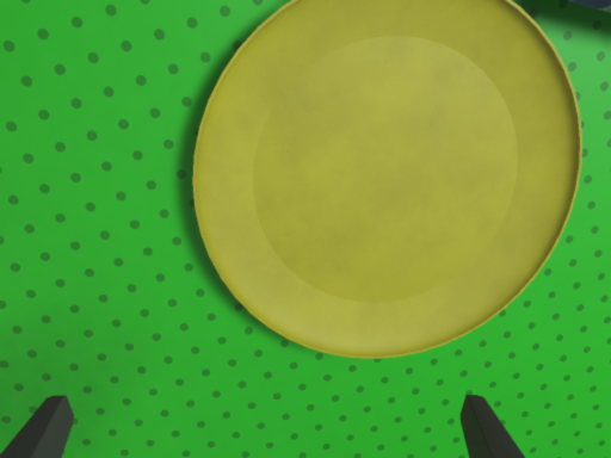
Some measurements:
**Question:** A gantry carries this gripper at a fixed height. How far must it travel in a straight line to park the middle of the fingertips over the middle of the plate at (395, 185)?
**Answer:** 91 mm

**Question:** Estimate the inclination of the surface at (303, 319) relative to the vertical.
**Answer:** 71 degrees

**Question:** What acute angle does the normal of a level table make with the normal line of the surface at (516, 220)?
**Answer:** 13 degrees

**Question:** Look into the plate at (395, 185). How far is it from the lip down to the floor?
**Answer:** 14 mm

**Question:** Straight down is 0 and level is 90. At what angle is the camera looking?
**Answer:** 20 degrees

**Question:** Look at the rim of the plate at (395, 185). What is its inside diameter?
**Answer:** 238 mm

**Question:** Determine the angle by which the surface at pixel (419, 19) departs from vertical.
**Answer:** 77 degrees

